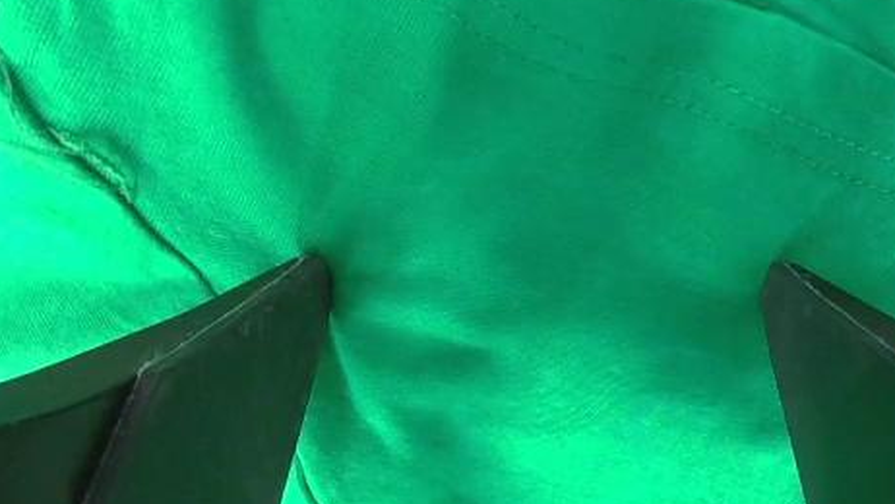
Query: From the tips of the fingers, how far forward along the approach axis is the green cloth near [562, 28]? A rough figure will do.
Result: 0.02 meters.
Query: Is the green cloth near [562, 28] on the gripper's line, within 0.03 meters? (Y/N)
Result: N.
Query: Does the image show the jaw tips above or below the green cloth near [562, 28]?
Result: Below.
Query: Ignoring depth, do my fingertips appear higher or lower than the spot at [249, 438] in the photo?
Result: Higher.
